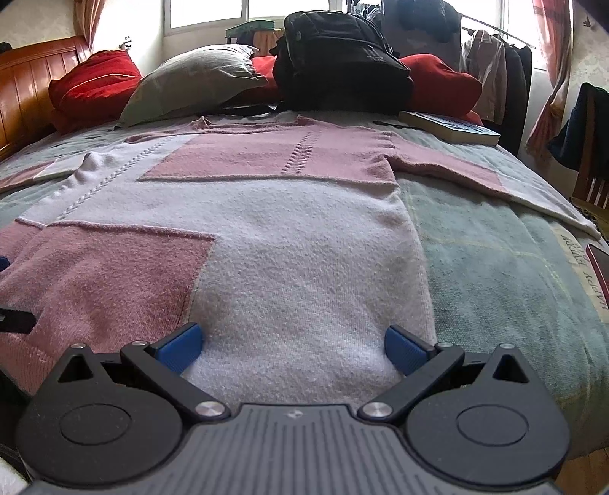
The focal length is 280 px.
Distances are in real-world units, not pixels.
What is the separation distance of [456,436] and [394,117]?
30.12 inches

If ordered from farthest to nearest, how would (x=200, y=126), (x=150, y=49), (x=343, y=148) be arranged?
(x=150, y=49) > (x=200, y=126) > (x=343, y=148)

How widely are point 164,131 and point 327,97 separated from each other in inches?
15.20

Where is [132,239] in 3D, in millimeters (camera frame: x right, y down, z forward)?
(-123, -17, 191)

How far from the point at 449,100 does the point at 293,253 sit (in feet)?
2.903

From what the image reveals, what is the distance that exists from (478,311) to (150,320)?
0.658 feet

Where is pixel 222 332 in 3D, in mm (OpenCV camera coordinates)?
(-37, 37, 142)

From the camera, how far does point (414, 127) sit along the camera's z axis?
560mm

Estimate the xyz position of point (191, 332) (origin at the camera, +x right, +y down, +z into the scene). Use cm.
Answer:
(-4.8, 3.3, 12.4)

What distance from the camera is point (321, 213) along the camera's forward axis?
8.57 inches

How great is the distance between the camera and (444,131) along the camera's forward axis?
0.527 meters

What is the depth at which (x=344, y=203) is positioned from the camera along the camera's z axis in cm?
23.0

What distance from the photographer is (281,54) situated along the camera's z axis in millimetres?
581

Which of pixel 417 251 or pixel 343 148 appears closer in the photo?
pixel 417 251

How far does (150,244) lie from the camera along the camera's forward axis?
0.614 feet

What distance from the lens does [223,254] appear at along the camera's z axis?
0.181 meters

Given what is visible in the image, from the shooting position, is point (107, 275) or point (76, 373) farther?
point (107, 275)

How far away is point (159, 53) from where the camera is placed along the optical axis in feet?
6.260

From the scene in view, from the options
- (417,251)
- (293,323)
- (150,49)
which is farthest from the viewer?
(150,49)

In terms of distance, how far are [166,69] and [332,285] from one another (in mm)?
886

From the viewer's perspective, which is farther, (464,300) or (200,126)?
(200,126)

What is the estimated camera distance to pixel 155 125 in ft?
1.953
